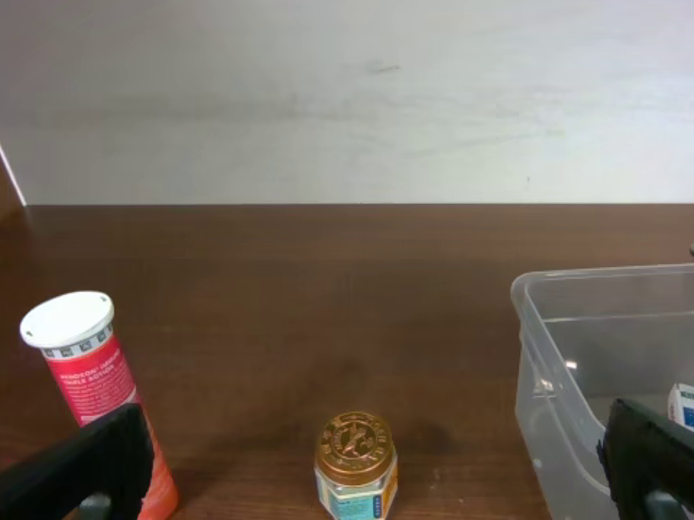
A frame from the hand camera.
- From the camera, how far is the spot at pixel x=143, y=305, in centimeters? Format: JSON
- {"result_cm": 46.6}
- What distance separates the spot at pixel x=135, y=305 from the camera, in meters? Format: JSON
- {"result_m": 0.467}
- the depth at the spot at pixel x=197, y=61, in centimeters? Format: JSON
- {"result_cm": 59.5}
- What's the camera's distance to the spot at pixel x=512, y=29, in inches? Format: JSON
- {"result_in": 20.5}
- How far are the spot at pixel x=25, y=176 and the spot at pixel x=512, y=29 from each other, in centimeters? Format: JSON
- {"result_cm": 70.0}
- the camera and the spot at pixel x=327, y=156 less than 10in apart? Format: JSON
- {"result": false}
